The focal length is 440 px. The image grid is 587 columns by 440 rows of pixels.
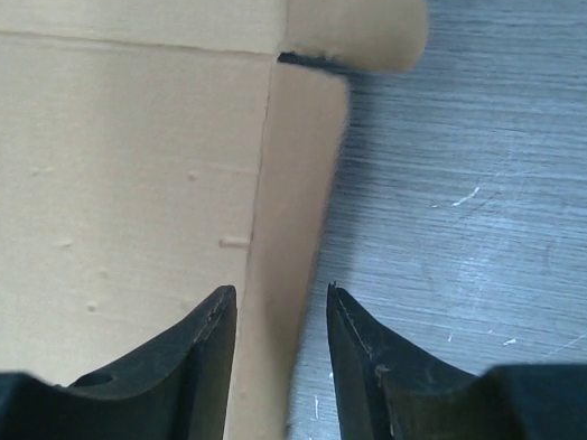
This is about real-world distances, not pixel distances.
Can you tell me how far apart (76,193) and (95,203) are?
1.1 centimetres

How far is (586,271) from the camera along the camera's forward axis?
18.2 centimetres

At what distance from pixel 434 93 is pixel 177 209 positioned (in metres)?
0.124

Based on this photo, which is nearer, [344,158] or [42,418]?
[42,418]

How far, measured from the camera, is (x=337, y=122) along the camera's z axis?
171 millimetres

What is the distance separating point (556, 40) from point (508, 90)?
2.1cm

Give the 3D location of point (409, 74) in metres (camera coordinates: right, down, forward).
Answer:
(0.044, -0.055, 0.170)

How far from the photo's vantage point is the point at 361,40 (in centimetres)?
16.7

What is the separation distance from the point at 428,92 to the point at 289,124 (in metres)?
0.055

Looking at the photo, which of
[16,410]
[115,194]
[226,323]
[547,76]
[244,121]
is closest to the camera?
[16,410]

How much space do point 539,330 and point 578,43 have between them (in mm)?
118

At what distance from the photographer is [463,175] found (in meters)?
0.179

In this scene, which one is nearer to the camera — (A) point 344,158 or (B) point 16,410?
(B) point 16,410

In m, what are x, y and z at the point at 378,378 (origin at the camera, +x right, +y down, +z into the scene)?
(0.014, 0.026, 0.072)

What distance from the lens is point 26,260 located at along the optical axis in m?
0.243

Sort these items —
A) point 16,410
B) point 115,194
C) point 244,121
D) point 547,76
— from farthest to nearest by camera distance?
point 115,194 > point 244,121 > point 547,76 > point 16,410

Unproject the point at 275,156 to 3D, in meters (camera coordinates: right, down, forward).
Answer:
(-0.008, -0.026, 0.184)

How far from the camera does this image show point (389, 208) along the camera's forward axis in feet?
0.624

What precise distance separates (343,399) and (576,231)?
13.0cm

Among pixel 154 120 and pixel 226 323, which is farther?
pixel 154 120

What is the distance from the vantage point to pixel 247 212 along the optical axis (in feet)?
0.667

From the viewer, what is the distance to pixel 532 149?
0.560 ft

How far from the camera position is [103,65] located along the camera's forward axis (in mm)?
193
